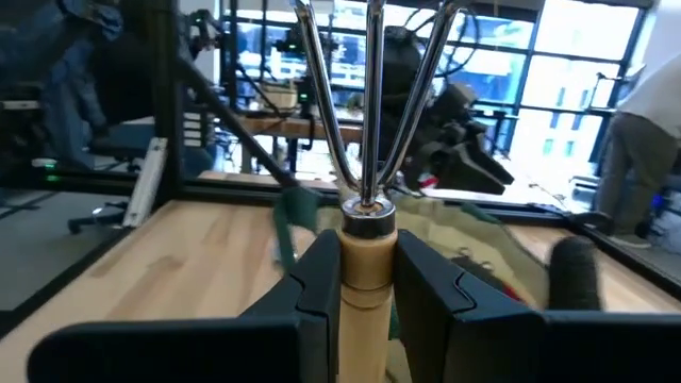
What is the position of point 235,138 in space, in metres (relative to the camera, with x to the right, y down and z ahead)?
(-0.167, -0.083, 0.561)

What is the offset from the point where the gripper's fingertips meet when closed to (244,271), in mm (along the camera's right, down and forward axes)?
(-123, 79, 302)

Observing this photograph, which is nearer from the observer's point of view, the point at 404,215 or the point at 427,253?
the point at 427,253

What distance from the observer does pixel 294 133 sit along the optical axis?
4.854 ft

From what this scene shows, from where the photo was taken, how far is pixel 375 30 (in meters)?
0.08

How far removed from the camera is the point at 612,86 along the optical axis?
381.5 centimetres

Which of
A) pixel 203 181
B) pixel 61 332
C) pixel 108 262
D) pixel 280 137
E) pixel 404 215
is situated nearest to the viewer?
pixel 61 332

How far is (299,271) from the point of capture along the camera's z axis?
77mm

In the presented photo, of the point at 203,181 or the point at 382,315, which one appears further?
the point at 203,181

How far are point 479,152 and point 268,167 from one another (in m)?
0.33

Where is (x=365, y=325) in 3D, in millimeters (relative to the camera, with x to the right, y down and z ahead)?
(8, 40, 103)

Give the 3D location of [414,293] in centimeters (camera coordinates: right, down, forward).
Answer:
(1.9, 2.5, 8.5)

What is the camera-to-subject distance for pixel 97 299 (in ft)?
1.12

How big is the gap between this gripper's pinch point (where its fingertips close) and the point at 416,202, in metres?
0.16

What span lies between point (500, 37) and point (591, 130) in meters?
1.58

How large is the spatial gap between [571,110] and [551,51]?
753 mm

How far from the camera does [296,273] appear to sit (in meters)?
0.07

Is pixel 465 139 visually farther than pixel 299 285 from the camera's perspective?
Yes

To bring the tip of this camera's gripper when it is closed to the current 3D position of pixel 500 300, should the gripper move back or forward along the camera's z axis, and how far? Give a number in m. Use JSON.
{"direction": "back", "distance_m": 0.044}

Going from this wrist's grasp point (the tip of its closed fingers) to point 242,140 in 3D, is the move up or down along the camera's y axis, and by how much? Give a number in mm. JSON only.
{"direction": "up", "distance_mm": 98}

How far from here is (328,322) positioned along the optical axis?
0.06 meters

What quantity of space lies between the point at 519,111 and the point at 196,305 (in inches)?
188.64

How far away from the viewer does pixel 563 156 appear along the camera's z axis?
4344 millimetres

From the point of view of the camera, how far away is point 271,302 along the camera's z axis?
0.06 m

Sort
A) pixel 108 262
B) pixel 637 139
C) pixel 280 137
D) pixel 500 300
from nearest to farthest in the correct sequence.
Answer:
pixel 500 300 → pixel 108 262 → pixel 280 137 → pixel 637 139

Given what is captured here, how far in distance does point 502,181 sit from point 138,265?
17.47 inches

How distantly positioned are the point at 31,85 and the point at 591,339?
753 millimetres
